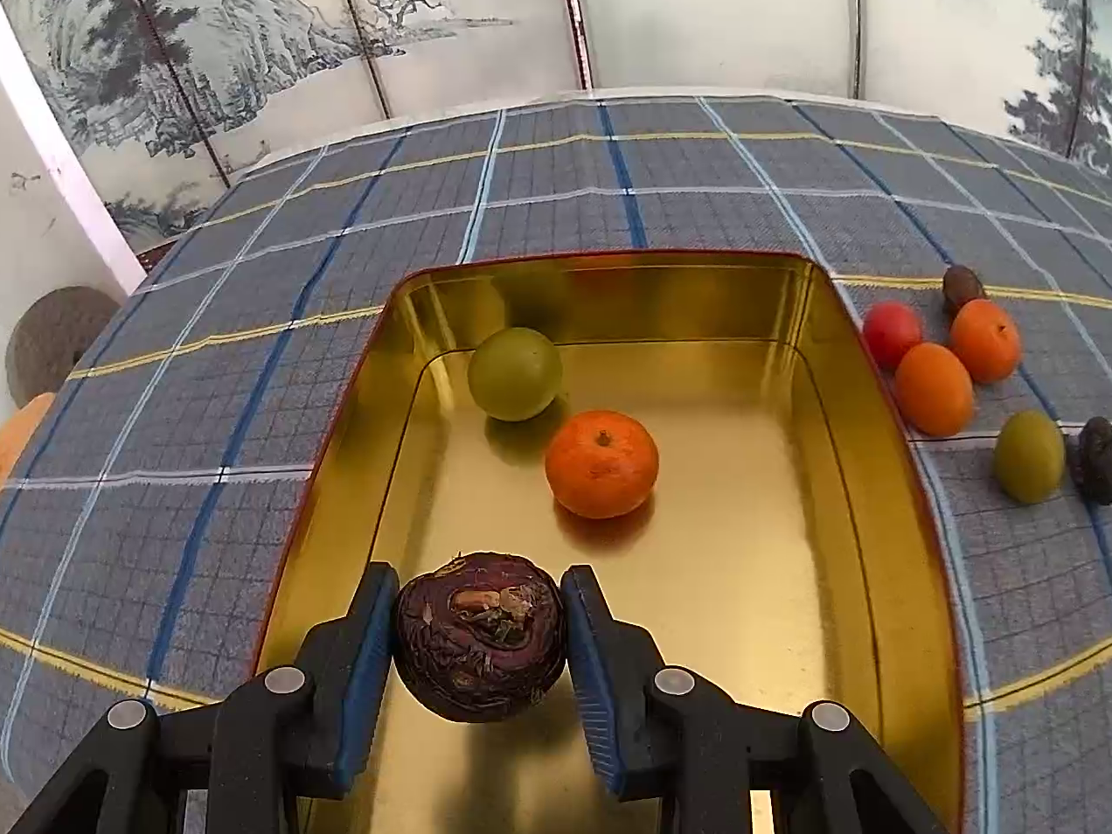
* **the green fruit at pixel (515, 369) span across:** 4cm
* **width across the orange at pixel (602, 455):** 4cm
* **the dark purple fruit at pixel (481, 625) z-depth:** 10cm
